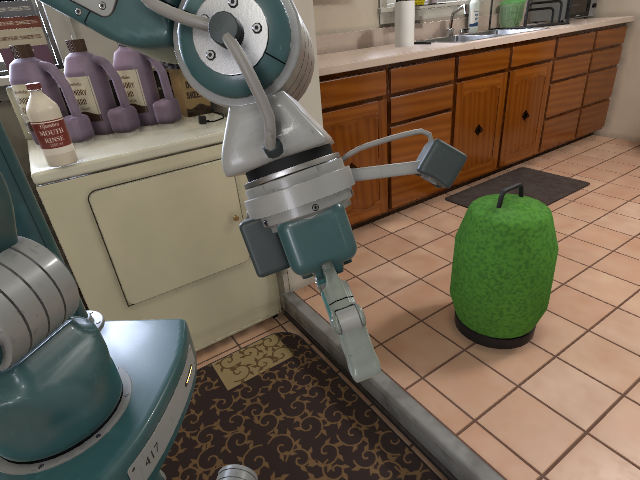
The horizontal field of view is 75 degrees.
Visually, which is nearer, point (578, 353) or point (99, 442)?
point (99, 442)

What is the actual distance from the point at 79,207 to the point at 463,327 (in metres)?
1.400

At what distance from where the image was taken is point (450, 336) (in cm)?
156.4

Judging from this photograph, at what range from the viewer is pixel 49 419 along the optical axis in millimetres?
445

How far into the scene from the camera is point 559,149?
333.9cm

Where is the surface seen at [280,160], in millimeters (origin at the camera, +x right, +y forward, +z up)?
(-22, 232, 44)

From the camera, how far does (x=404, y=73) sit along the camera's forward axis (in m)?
2.106

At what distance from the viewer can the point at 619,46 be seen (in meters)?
3.185

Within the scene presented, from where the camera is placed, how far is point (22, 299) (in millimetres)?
410

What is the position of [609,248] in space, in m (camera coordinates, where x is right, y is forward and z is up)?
(1.397, 2.000, -0.041)

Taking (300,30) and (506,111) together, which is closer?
(300,30)

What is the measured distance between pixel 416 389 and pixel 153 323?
973 mm

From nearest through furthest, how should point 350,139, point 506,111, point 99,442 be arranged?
point 99,442 → point 350,139 → point 506,111

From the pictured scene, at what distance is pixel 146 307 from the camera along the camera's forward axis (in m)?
1.595

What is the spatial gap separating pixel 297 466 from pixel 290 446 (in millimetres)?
76

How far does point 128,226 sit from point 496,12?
3.102 meters

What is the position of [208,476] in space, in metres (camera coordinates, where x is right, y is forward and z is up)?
(-0.353, 1.312, -0.749)

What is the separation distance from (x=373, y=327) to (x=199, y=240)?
764mm

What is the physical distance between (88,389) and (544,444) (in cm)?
118.9

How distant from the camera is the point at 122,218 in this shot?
4.656 ft

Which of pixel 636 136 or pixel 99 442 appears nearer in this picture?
pixel 99 442

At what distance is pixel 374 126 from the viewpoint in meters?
2.127

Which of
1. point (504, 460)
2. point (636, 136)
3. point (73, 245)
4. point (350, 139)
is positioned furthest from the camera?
point (636, 136)
